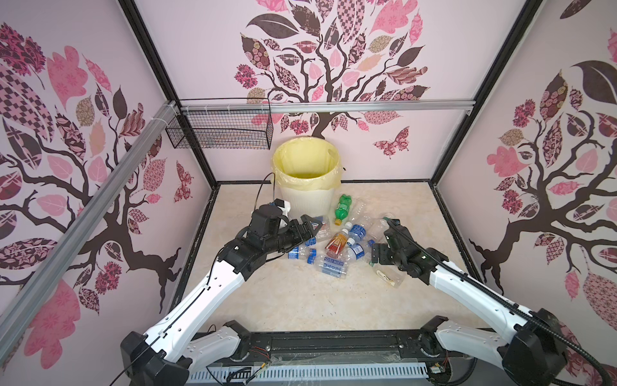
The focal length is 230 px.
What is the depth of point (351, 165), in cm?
128.2
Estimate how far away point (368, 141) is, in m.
1.105
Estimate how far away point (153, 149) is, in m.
0.818
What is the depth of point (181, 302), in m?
0.434
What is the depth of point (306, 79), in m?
0.884
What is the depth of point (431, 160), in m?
1.222
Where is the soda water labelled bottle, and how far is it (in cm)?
(333, 267), 87.4 cm
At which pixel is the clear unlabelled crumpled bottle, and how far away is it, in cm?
(359, 212), 105.2 cm
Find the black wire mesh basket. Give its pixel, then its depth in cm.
(178, 141), 90.0 cm
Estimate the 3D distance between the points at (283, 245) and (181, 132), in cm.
75.6
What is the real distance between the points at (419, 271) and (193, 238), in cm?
96.0
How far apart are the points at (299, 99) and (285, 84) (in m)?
0.079
